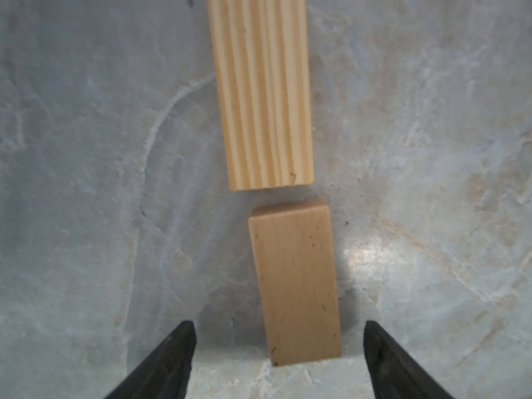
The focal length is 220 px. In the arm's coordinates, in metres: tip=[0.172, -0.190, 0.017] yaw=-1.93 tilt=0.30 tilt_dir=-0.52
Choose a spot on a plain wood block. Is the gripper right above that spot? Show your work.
Plain wood block: at (295, 280)
Spot straight below the gripper: (280, 329)
Gap right in the picture ~ 0.005 m
Gap up in the picture ~ 0.026 m
Picture right, in the arm's axes = (cos(yaw), sin(yaw)) = (cos(-1.93), sin(-1.93)) = (-0.352, -0.936)
Picture up, in the arm's axes = (-sin(yaw), cos(yaw)) = (0.936, -0.352)
Move = gap right * picture right + gap up * picture up = 0.005 * (-0.352, -0.936) + 0.026 * (0.936, -0.352) = (0.023, -0.014) m
New position = tip + move = (0.172, -0.190) + (0.023, -0.014) = (0.195, -0.204) m
Distance to move = sqrt(0.023**2 + (-0.014)**2) = 0.027 m
Lined up (within 0.02 m)? 0.027 >= 0.02, so no
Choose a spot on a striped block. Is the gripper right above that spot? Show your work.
Striped block: at (264, 93)
Spot straight below the gripper: (280, 329)
Gap right in the picture ~ -0.006 m
Gap up in the picture ~ 0.085 m
Picture right, in the arm's axes = (cos(yaw), sin(yaw)) = (cos(-1.93), sin(-1.93)) = (-0.352, -0.936)
Picture up, in the arm's axes = (-sin(yaw), cos(yaw)) = (0.936, -0.352)
Move = gap right * picture right + gap up * picture up = -0.006 * (-0.352, -0.936) + 0.085 * (0.936, -0.352) = (0.082, -0.024) m
New position = tip + move = (0.172, -0.190) + (0.082, -0.024) = (0.254, -0.214) m
Distance to move = sqrt(0.082**2 + (-0.024)**2) = 0.085 m
Lined up (within 0.02 m)? 0.085 >= 0.02, so no
